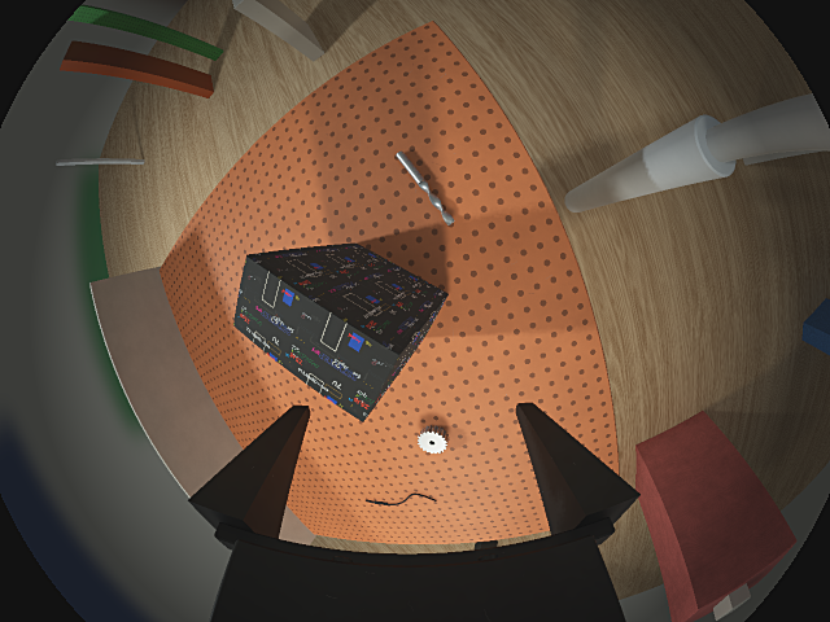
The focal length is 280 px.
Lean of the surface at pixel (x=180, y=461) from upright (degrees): 0 deg
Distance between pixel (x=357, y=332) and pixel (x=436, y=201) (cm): 20.9 cm
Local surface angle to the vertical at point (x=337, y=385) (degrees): 90 deg
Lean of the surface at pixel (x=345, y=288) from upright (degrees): 0 deg
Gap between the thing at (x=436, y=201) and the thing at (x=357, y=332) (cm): 7.4 cm
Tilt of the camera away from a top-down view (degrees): 22 deg
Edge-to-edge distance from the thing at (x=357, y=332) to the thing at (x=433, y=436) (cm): 14.2 cm
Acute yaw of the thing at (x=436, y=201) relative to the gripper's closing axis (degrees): 55 deg
